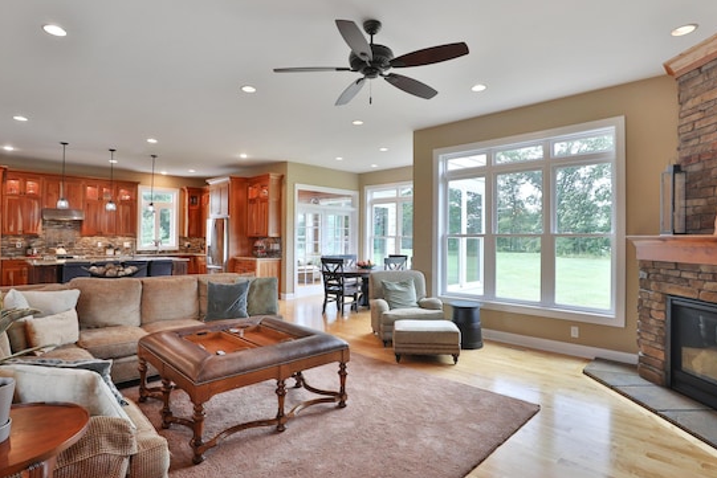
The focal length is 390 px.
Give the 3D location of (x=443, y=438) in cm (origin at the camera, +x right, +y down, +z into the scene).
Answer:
(58, 137, 267)

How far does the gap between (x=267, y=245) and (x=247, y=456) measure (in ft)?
22.1

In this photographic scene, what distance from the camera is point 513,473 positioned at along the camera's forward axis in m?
2.31

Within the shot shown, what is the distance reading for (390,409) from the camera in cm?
309

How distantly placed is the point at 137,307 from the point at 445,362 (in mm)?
3317

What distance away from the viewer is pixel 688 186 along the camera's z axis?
355 cm

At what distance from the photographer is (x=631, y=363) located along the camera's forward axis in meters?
4.13

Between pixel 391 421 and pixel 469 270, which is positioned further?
pixel 469 270

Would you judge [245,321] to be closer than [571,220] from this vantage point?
Yes

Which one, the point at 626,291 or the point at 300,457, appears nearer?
the point at 300,457

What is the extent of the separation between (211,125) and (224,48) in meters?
2.58

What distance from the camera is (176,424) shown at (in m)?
2.80

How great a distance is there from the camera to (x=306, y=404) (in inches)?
118

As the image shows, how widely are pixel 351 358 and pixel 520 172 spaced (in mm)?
3173

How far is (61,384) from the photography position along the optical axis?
154 cm

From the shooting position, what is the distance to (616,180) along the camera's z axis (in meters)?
4.23

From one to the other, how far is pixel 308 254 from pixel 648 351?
667 centimetres

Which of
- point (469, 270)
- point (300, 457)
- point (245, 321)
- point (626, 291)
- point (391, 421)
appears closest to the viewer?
point (300, 457)

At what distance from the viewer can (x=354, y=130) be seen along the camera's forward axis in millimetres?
5937

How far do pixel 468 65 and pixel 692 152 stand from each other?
217cm

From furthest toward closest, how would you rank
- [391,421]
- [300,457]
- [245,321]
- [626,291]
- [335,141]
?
[335,141]
[626,291]
[245,321]
[391,421]
[300,457]

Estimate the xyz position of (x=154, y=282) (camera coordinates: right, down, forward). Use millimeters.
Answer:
(-2232, 475, 4189)

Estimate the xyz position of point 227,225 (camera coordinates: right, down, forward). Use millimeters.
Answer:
(-3028, -309, 8837)
